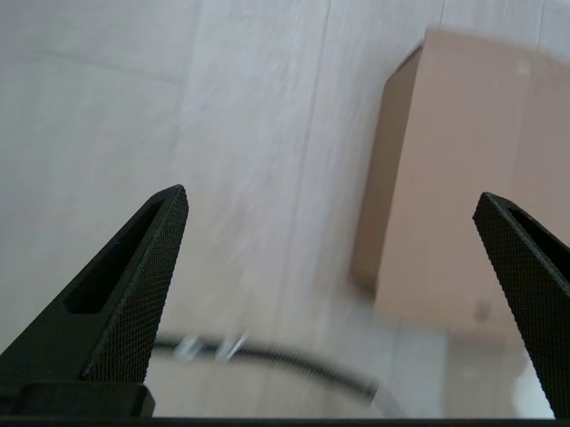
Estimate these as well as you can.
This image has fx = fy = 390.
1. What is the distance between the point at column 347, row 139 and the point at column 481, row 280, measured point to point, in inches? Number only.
12.0
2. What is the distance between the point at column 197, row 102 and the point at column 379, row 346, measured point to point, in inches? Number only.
19.6
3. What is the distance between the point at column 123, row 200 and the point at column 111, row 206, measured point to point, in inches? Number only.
0.7
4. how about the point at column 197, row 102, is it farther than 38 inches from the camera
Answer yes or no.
no
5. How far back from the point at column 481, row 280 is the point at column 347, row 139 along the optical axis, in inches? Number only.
5.1
